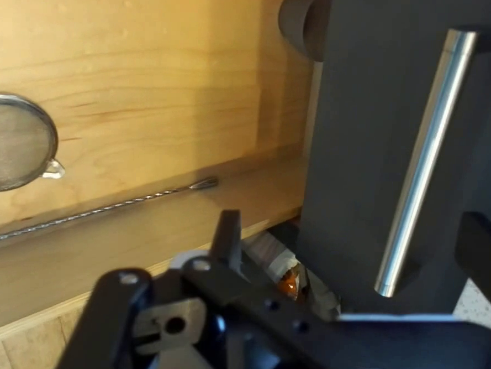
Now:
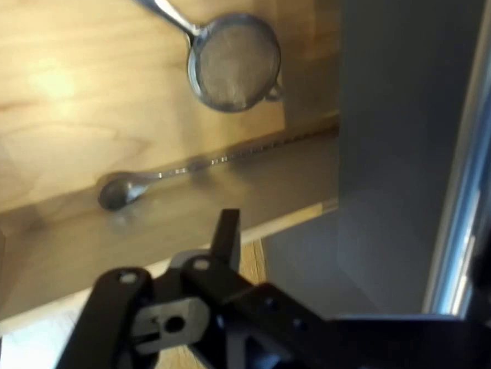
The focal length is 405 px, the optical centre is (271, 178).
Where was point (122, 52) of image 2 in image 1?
out of view
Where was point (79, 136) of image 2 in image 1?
out of view
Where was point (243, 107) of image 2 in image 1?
[13, 185]
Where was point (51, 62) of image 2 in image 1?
out of view
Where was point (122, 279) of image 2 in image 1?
on the gripper
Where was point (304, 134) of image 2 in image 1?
[97, 208]
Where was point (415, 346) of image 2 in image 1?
on the gripper
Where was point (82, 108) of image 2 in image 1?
out of view
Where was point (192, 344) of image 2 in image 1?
on the gripper
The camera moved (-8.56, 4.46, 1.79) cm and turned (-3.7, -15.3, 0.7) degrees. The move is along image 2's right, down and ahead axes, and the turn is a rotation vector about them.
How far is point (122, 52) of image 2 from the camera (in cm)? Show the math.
In image 1: out of view, so can't triangulate
Depth ≈ 27.5 cm
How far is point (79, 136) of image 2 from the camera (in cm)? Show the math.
In image 1: out of view, so can't triangulate
Depth ≈ 28.9 cm
